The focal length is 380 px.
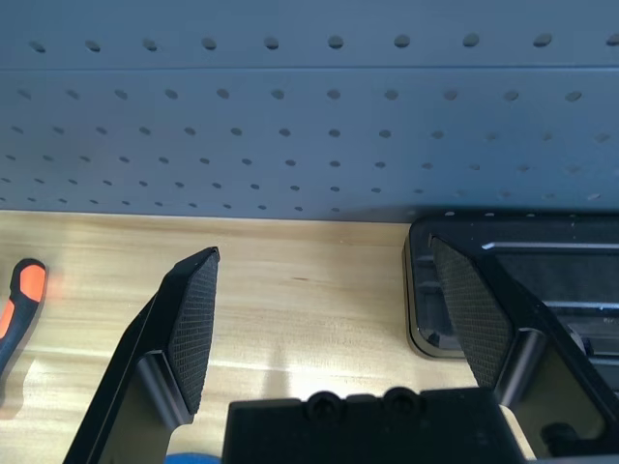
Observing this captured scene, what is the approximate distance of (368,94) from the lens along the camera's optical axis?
0.239m

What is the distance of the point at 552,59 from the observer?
21.8 centimetres

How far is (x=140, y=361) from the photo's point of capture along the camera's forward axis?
7.6cm

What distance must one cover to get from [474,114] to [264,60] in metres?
0.140

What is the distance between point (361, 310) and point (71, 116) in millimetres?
253

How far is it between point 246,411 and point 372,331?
242 millimetres

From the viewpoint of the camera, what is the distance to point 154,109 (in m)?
0.250

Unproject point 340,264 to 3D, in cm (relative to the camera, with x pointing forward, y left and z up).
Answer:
(33.0, -3.2, -2.8)

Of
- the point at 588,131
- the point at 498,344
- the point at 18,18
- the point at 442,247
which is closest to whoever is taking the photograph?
the point at 498,344

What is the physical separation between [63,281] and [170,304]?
0.308 m

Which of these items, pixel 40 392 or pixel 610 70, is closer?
pixel 610 70

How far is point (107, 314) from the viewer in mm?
319

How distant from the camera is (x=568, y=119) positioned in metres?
0.248

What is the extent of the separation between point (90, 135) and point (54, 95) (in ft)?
0.123

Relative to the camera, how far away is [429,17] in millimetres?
196

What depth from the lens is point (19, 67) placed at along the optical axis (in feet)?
0.719

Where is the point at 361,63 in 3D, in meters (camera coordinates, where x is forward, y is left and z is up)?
(0.220, -0.033, 0.098)

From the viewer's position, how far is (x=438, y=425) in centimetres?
6.4

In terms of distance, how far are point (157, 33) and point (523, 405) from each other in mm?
227

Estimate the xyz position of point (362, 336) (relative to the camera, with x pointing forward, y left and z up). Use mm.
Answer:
(295, -45, -82)

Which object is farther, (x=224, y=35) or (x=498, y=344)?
(x=224, y=35)

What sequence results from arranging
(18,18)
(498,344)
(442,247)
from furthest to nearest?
(18,18) > (442,247) > (498,344)

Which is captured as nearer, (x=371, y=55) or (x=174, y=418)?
(x=174, y=418)
